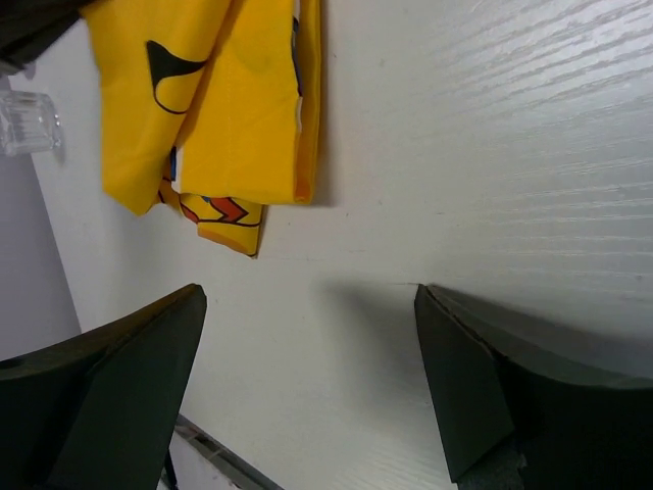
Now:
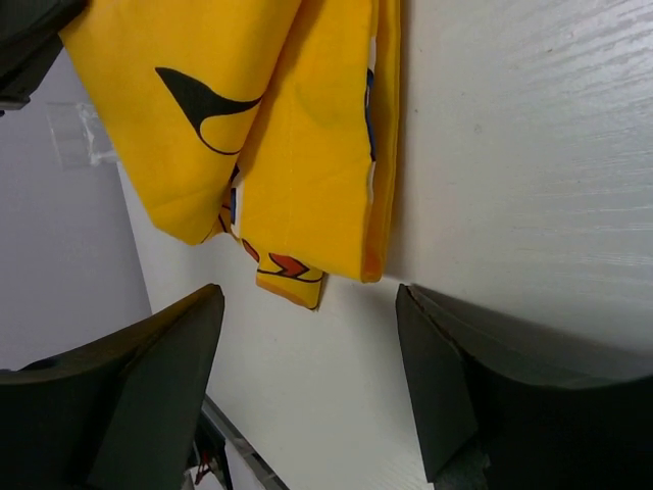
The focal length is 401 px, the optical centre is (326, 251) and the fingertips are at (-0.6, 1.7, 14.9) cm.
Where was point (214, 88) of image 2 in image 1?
[173, 50]
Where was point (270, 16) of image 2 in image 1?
out of view
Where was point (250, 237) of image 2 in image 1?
[192, 188]
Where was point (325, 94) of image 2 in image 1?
[261, 44]
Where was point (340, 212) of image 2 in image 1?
[277, 145]
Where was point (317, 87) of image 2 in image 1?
[252, 37]
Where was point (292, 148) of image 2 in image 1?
[232, 97]
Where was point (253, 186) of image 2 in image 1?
[194, 142]
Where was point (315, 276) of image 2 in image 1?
[254, 220]
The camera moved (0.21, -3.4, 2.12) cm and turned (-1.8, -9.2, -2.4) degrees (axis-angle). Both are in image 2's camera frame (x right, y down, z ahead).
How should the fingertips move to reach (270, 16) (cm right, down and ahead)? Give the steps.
Match in image 1: out of view, so can't triangulate
Estimated depth ≈ 13.4 cm
Right of the camera = (x − centre x) × depth ÷ focal length = (270 − 326) × 13.4 ÷ 401 = -1.9 cm
Down from the camera = (y − centre y) × depth ÷ focal length = (16 − 251) × 13.4 ÷ 401 = -7.9 cm
From the fingertips = (right, down, depth) − fingertips = (-1.9, -7.9, 13.4) − (-0.6, 1.7, 14.9) = (-1.3, -9.6, -1.5) cm
Between the fingers? no
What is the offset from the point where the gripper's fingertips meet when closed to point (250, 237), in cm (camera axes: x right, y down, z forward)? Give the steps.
Match in image 1: (192, 188)
Lens distortion: small
Corrected for the turn = (192, 188) rotated by (1.8, 9.2, 2.4) degrees = (263, 174)
Parallax in y = 174 − 237 = -63 px
Pixels from centre = 174 − 251 = -77 px
Depth = (focal length × move down − pixels from centre × move ahead) ÷ parallax = (401 × (-3.4) − (-77) × 2.12) ÷ (-63) = (-1363.4 − (-163.24)) ÷ (-63) = -1200.16 ÷ (-63) = 19.1 cm
Right of the camera = (x − centre x) × depth ÷ focal length = (250 − 326) × 19.1 ÷ 401 = -3.6 cm
Down from the camera = (y − centre y) × depth ÷ focal length = (237 − 251) × 19.1 ÷ 401 = -0.7 cm
From the fingertips = (right, down, depth) − fingertips = (-3.6, -0.7, 19.1) − (-0.6, 1.7, 14.9) = (-3.0, -2.4, 4.2) cm
Between the fingers? no
